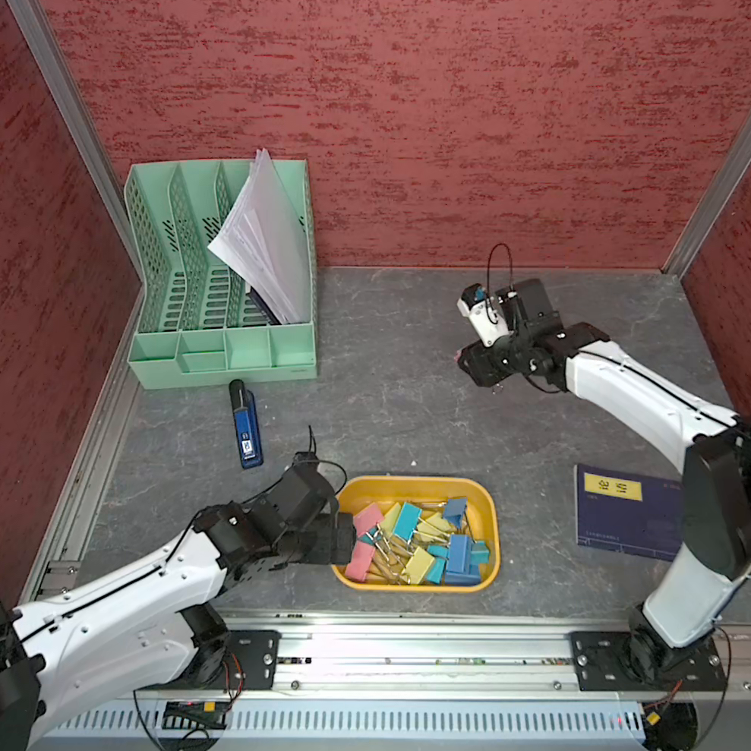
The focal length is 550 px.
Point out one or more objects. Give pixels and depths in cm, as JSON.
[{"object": "yellow binder clip", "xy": [416, 568], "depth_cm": 80.4}, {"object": "pale yellow binder clip", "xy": [433, 529], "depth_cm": 84.7}, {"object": "blue black stapler", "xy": [244, 406], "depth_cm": 97.8}, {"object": "aluminium front rail", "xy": [513, 661], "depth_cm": 76.9}, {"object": "green file organizer", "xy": [193, 304], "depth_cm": 111.1}, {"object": "white paper stack", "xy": [264, 237], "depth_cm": 95.6}]
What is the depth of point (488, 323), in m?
0.806
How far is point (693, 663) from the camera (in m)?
0.751
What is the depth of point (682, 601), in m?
0.598
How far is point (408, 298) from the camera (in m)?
1.191
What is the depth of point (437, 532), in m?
0.848
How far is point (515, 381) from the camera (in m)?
1.059
